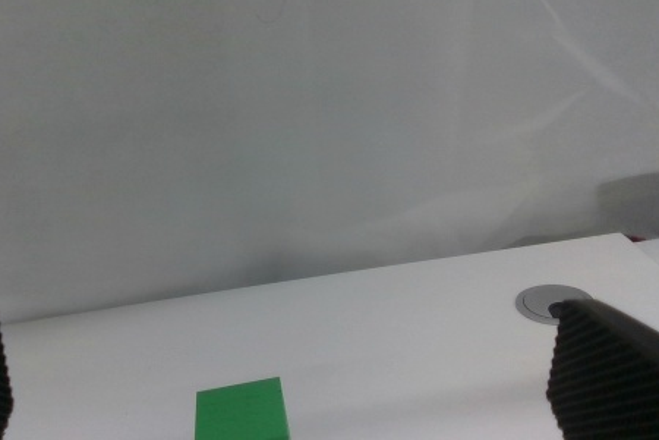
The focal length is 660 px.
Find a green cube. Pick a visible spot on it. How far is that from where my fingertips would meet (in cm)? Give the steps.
Where the fingertips would meet: pixel (289, 358), depth ~ 11.9 cm
Green cube: pixel (240, 408), depth ~ 37.9 cm
Ahead = object depth - fingertip depth = 37.9 - 11.9 = 26.0 cm
Right of the fingertips ~ -1.2 cm
Down from the fingertips ~ 9.8 cm
Total distance = sqrt(ahead**2 + right**2 + down**2) = sqrt(26.0**2 + (-1.2)**2 + 9.8**2) = 27.8 cm
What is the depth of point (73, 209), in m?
0.591
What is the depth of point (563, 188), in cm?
64.2
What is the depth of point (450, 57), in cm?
58.1
